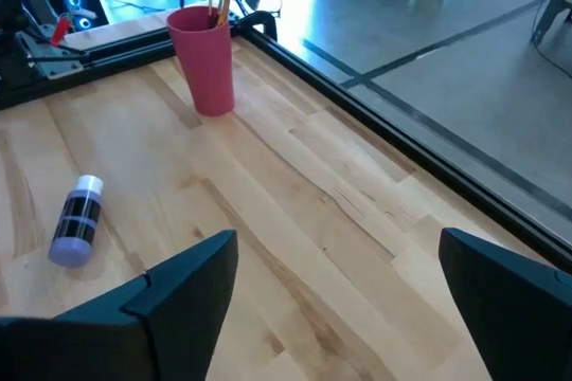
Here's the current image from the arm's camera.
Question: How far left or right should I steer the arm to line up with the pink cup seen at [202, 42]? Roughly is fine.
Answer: 15cm to the left

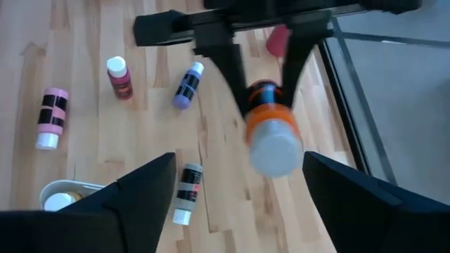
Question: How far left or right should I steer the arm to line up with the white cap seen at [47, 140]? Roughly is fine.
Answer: 29cm to the left

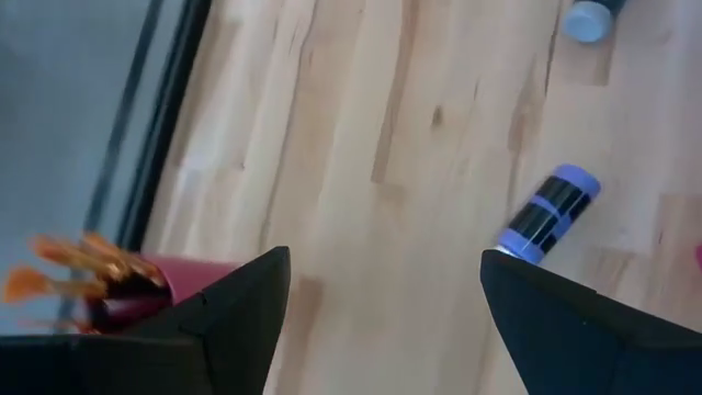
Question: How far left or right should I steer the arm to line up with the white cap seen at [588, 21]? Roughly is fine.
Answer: 17cm to the right

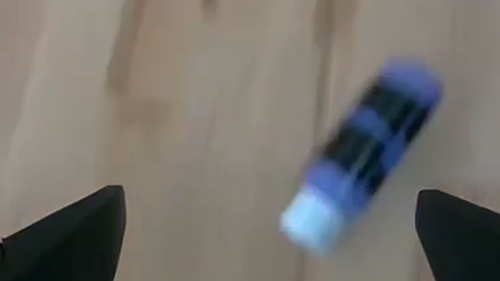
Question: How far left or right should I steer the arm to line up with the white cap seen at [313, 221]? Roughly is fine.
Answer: 3cm to the right

